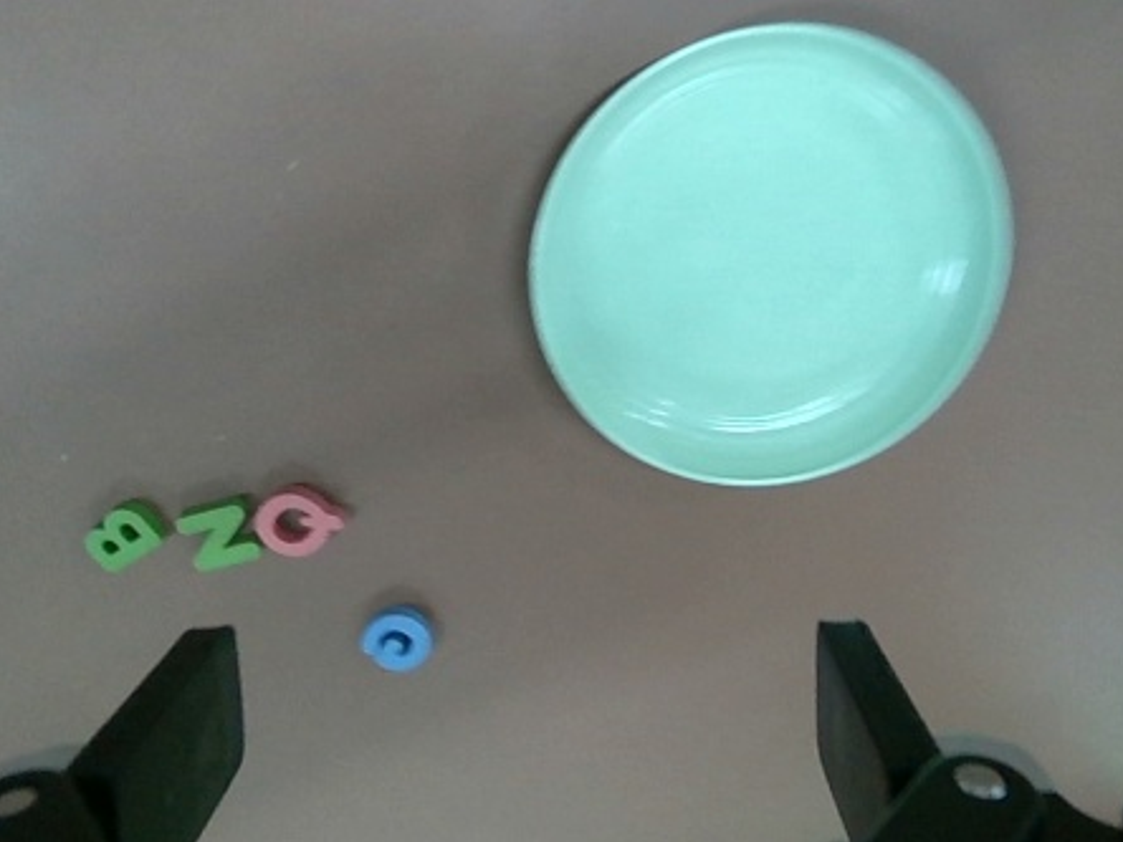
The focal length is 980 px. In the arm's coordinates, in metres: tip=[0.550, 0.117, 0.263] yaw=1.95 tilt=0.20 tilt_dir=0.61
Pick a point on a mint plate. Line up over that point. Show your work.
Mint plate: pixel (770, 251)
Where the gripper would land: (530, 252)
Offset right in the picture ≈ 0.102 m
Offset up in the picture ≈ -0.009 m
Picture right, in the arm's axes = (cos(yaw), sin(yaw)) = (cos(1.95), sin(1.95)) = (-0.370, 0.929)
Picture up, in the arm's axes = (-sin(yaw), cos(yaw)) = (-0.929, -0.370)
Move = offset right · picture right + offset up · picture up = 0.102 · (-0.370, 0.929) + (-0.009) · (-0.929, -0.370) = (-0.029, 0.098) m
Goal = tip + move = (0.550, 0.117) + (-0.029, 0.098) = (0.521, 0.215) m
Length of the move = √((-0.029)² + 0.098²) = 0.102 m
Lined up already (within 0.02 m)? 0.102 ≥ 0.02, so no
